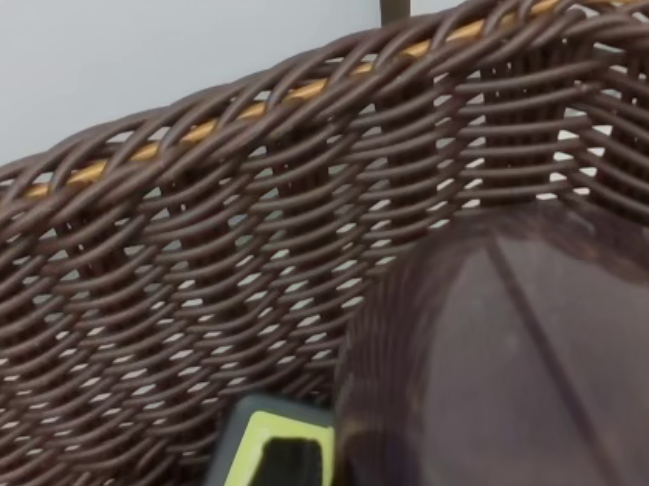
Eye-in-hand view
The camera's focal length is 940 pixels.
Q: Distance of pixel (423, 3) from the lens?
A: 25.3cm.
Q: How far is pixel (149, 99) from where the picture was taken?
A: 25.1cm.
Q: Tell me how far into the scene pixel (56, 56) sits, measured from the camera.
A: 23.2cm.
